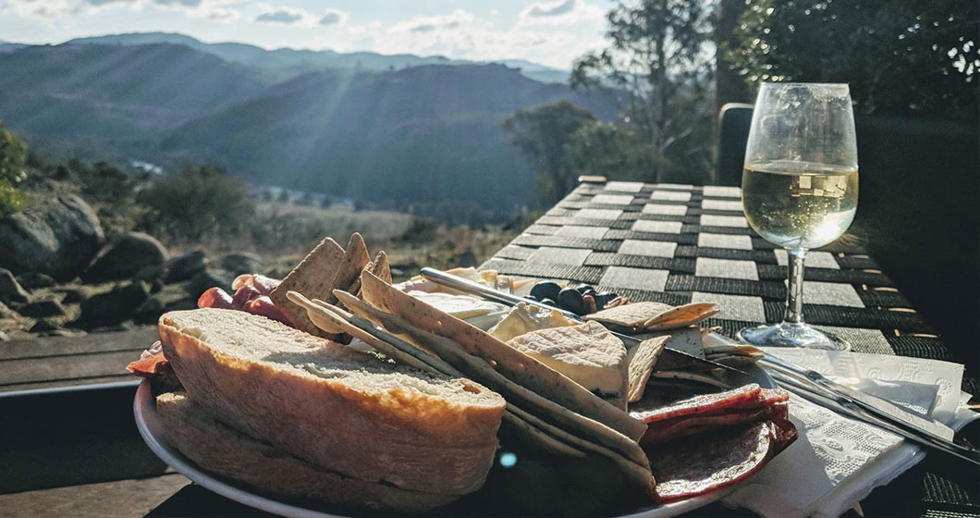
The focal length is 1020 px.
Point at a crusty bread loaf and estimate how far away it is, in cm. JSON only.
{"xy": [336, 400], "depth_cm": 40.4}
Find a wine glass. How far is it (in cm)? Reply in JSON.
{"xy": [799, 191], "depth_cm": 65.0}
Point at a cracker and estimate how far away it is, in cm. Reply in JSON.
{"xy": [499, 378], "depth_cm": 42.8}
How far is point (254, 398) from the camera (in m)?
0.424
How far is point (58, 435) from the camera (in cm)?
52.0
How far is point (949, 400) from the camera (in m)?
0.533
